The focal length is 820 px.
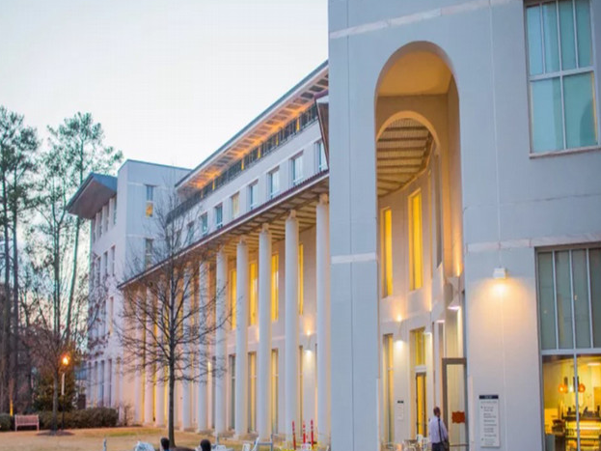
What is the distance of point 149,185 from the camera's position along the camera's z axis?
193 feet

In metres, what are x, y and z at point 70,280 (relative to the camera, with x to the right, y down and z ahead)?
(-15.99, 3.83, 57.29)

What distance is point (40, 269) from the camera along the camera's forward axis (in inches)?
2055

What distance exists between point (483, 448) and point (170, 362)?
58.3ft

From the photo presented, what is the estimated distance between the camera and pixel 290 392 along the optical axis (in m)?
29.9

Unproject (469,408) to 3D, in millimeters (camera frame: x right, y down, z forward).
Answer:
(2748, 2968, 13398)

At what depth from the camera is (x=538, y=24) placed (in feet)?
45.2

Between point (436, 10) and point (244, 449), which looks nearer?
point (436, 10)

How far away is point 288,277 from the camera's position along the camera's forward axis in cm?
3105

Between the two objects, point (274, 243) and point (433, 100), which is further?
point (274, 243)

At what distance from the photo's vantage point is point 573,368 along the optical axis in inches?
502

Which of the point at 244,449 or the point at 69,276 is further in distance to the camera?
the point at 69,276

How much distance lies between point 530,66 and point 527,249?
122 inches

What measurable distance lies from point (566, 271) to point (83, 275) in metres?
46.6

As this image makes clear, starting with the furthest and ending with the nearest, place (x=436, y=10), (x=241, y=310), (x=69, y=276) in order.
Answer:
(x=69, y=276) > (x=241, y=310) > (x=436, y=10)

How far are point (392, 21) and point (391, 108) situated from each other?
185 inches

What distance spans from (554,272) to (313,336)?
831 inches

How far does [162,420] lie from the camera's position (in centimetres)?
4709

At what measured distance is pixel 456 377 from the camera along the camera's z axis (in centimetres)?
1906

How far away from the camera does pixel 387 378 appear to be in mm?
28434

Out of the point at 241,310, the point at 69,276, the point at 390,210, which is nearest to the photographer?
the point at 390,210

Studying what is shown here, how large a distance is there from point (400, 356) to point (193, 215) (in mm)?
20034

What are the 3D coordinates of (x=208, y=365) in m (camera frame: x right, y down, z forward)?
(-4.59, 7.01, 41.24)
